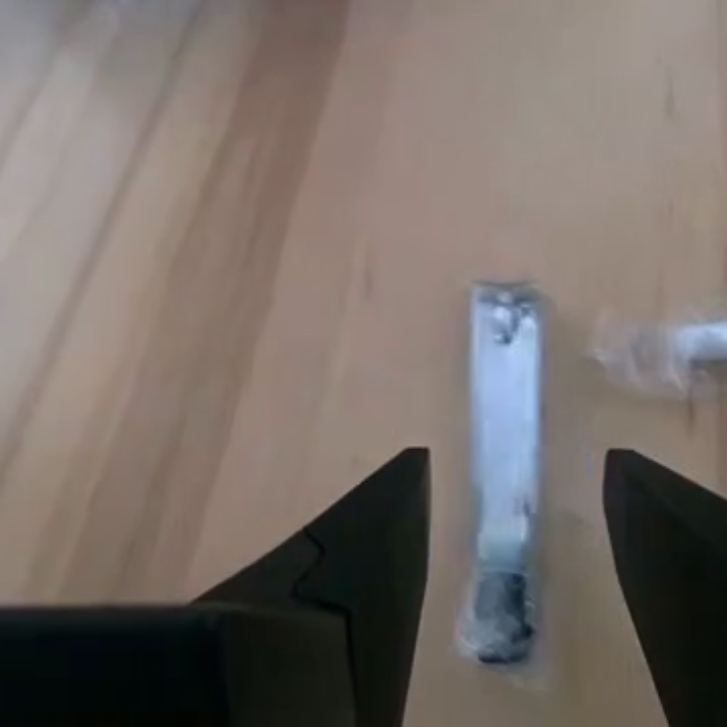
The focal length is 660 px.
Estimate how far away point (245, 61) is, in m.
0.196
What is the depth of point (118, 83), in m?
0.194
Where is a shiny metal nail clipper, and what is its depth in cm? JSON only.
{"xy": [499, 629], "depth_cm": 12.7}
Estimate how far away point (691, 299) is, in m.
0.155
